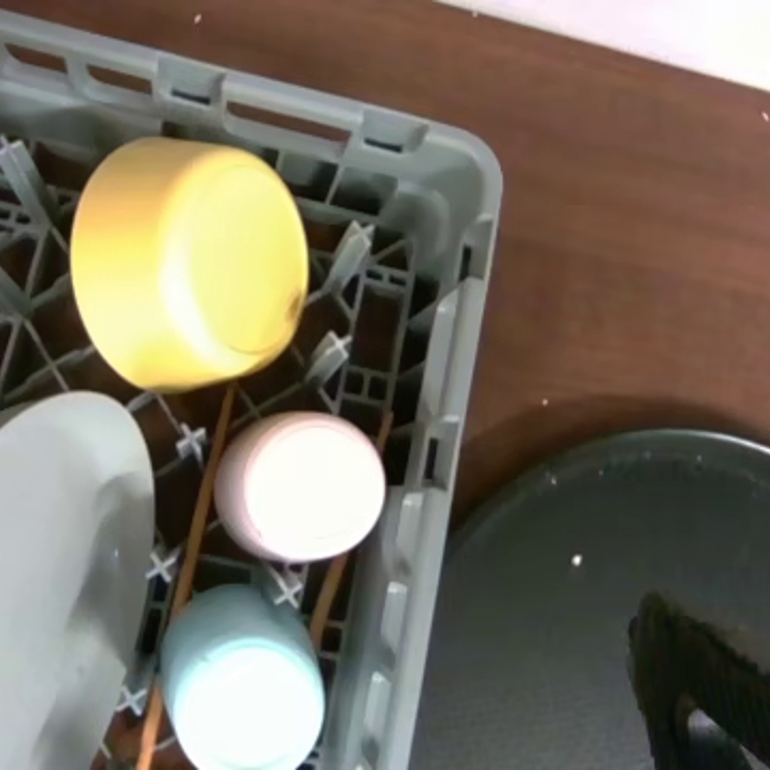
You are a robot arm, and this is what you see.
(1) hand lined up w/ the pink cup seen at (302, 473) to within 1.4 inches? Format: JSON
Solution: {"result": false}
